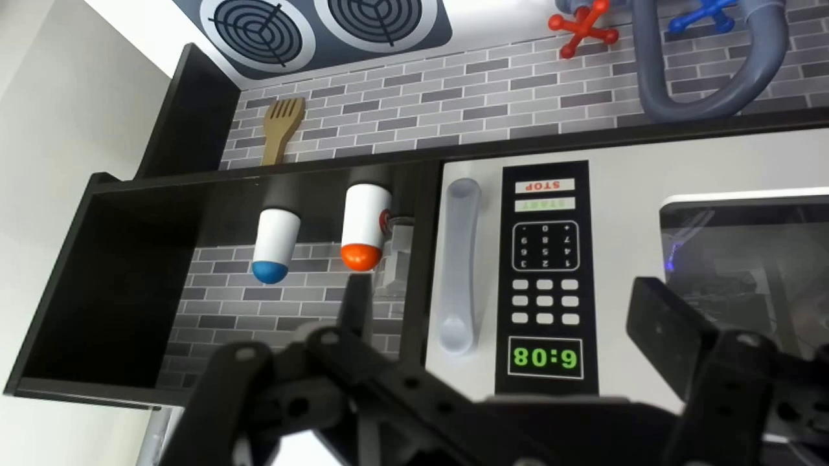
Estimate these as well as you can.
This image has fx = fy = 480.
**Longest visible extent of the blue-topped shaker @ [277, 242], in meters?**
Somewhere around 0.061 meters.

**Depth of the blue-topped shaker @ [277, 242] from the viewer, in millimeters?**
Close to 380 millimeters.

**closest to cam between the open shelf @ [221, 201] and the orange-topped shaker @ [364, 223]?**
Looks like the orange-topped shaker.

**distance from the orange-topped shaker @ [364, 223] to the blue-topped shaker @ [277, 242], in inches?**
About 3.8 inches, straight-line.

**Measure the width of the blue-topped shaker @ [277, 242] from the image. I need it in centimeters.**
Probably around 3.0 centimeters.

